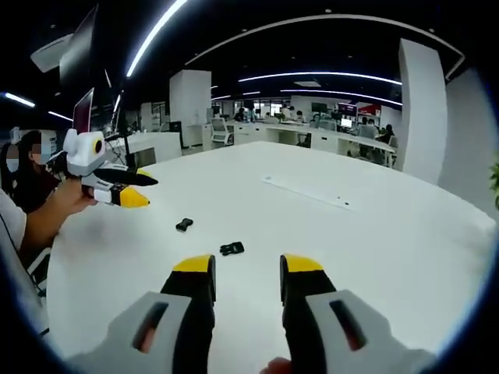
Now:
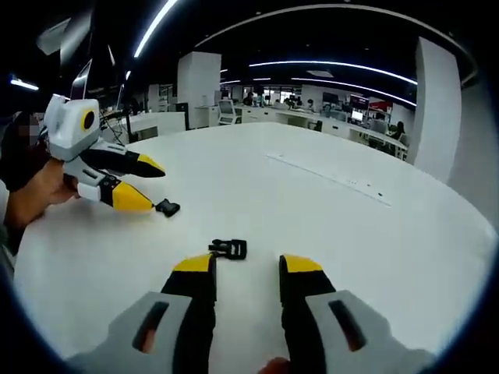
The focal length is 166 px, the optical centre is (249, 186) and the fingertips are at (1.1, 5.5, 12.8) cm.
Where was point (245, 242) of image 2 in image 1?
[242, 245]
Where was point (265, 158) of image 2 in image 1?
[256, 182]
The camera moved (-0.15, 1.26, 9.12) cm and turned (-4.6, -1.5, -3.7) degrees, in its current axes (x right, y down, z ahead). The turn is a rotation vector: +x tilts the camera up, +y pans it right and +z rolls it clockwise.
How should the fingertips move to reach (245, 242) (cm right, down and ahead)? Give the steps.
Match in image 1: (242, 245)
Lens distortion: too large to triangulate
Depth ≈ 13.7 cm
Right of the camera ≈ -0.3 cm
Down from the camera ≈ 4.8 cm
Offset = (right, down, depth) - fingertips = (-0.3, 4.8, 13.7) - (1.1, 5.5, 12.8) = (-1.4, -0.7, 0.9) cm
Would the fingertips close on that exact spot? maybe
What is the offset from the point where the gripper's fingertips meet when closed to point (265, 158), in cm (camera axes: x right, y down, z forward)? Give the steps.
Match in image 1: (256, 182)
Lens distortion: too large to triangulate
Depth ≈ 34.4 cm
Right of the camera ≈ 3.5 cm
Down from the camera ≈ -6.0 cm
Offset = (right, down, depth) - fingertips = (3.5, -6.0, 34.4) - (1.1, 5.5, 12.8) = (2.4, -11.5, 21.6) cm
Would the fingertips close on that exact spot? no
